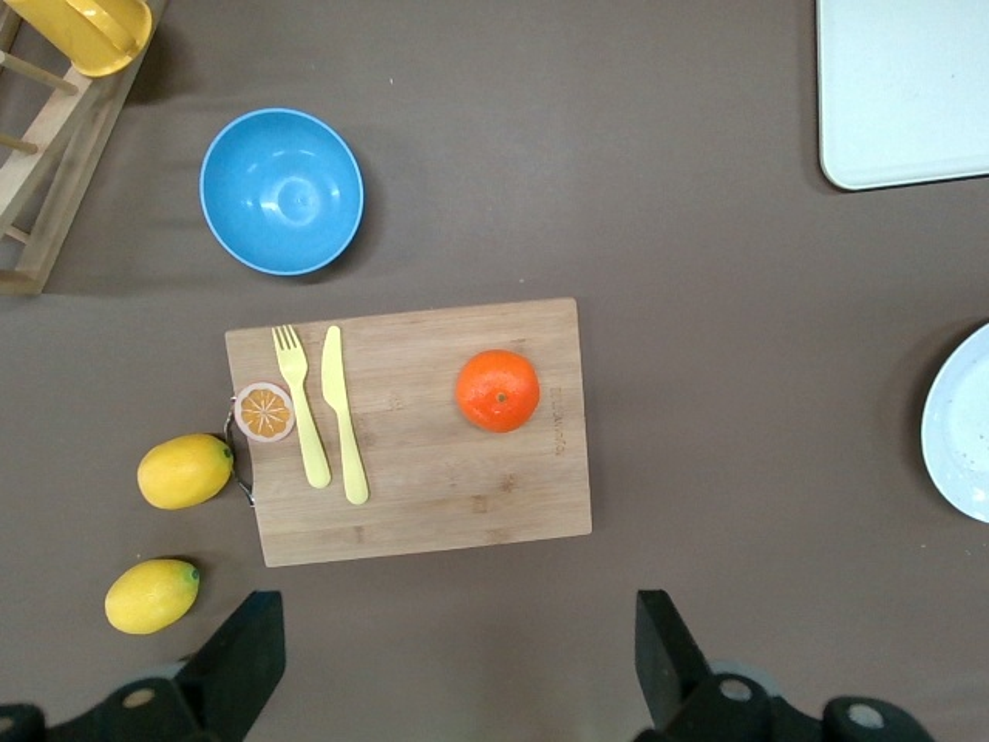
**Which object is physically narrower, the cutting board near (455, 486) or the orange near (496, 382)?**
orange

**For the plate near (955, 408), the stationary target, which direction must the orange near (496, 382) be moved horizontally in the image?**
right

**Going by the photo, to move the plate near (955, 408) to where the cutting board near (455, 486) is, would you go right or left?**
left

